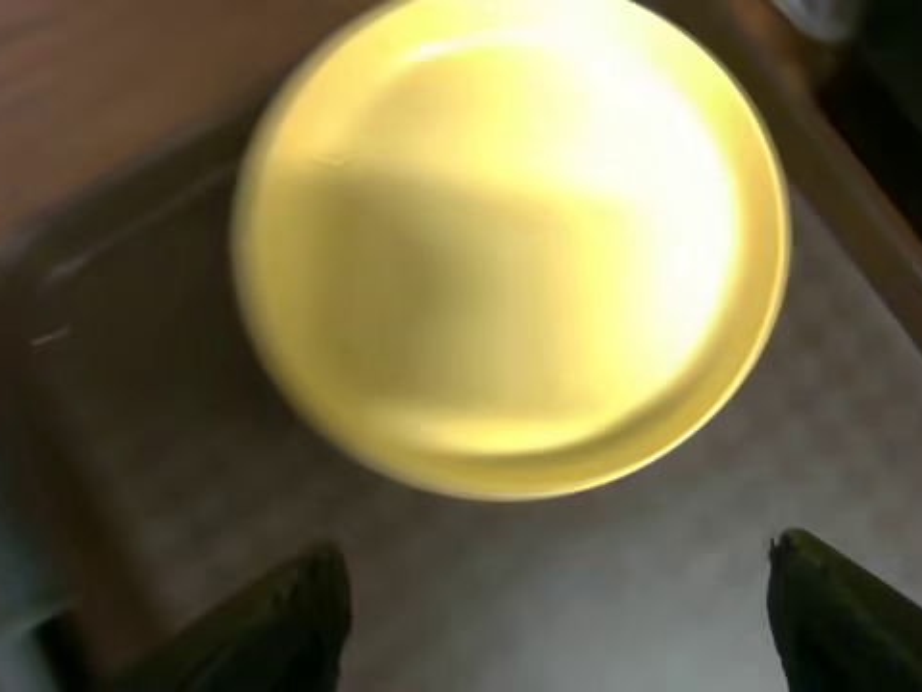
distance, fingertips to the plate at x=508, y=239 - 15.2 cm.
